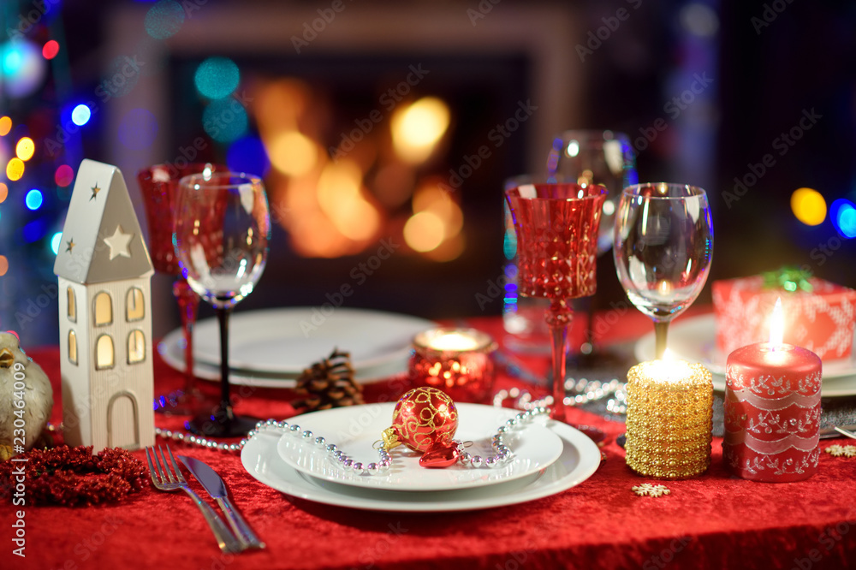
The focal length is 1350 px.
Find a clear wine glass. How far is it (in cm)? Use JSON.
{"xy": [222, 262], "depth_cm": 110.1}
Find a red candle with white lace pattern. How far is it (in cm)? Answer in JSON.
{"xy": [772, 411], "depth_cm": 99.4}
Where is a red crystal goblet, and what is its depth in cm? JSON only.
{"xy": [168, 264], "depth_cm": 119.8}
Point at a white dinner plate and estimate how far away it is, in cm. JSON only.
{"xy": [425, 502], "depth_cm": 92.7}
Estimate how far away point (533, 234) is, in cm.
107.9
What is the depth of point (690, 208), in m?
1.041
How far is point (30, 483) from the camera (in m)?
0.967
